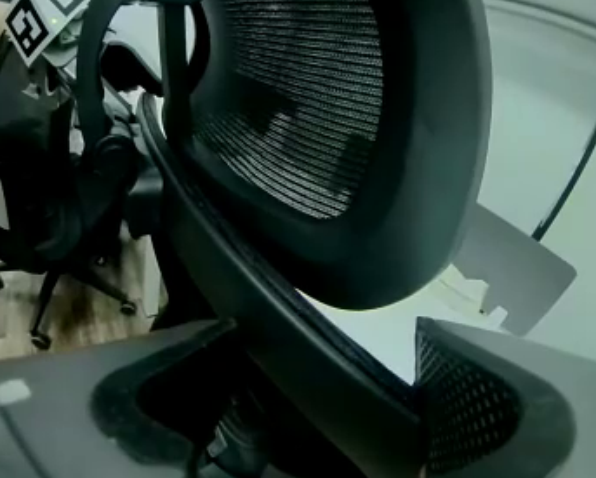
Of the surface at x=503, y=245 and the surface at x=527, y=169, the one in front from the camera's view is the surface at x=503, y=245.
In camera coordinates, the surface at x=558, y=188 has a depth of 0.622 m.
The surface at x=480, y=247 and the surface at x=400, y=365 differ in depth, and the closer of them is the surface at x=400, y=365.
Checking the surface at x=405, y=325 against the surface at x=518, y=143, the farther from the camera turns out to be the surface at x=518, y=143.
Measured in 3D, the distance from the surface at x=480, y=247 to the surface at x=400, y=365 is 0.404 m.
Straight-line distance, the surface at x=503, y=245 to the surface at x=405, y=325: 0.351 m.
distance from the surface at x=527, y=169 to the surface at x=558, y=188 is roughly 0.127 m
